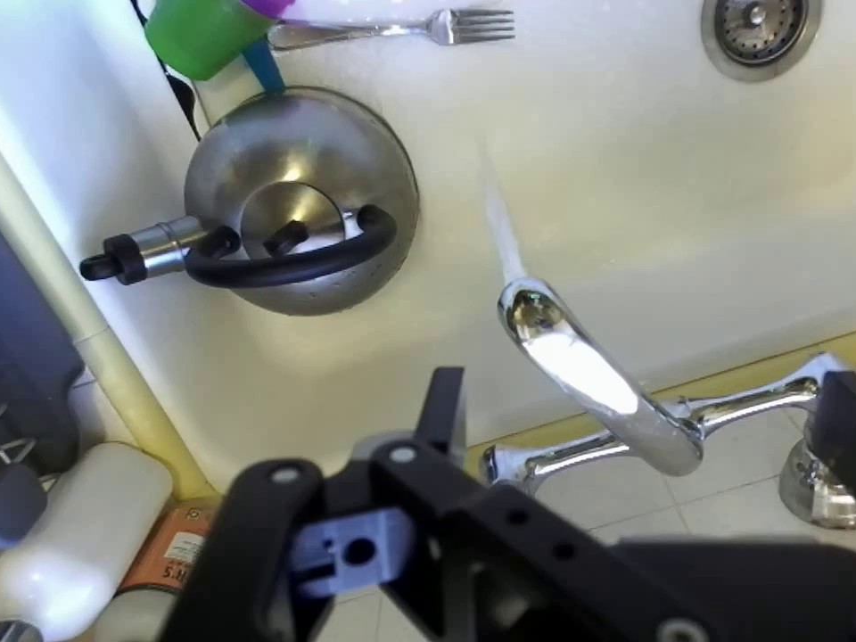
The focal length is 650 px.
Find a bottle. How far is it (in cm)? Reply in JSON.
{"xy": [56, 576], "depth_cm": 41.3}
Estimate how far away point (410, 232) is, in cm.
56.5
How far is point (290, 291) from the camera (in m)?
0.517
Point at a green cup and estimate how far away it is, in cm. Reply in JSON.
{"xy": [199, 29], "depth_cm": 49.9}
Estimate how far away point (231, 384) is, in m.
0.596
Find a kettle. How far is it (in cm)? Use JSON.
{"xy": [293, 230], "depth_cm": 47.0}
